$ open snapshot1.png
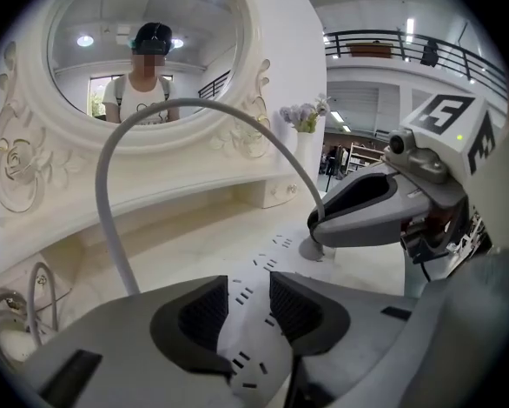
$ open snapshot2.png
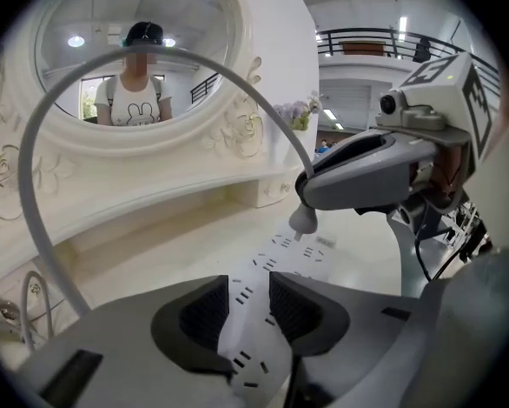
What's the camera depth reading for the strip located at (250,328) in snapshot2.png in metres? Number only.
0.089
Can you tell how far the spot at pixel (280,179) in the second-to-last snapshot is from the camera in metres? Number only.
0.310
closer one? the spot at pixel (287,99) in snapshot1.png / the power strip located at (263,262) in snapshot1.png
power strip located at (263,262) in snapshot1.png
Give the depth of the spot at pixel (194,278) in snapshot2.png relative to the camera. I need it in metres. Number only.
0.137
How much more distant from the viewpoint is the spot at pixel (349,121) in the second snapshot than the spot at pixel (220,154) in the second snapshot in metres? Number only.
3.374
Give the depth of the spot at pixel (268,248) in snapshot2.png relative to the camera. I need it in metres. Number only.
0.189
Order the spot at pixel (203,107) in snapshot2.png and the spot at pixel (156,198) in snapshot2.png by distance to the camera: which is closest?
spot at pixel (156,198) in snapshot2.png
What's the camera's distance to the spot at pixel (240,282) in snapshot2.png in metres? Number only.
0.131
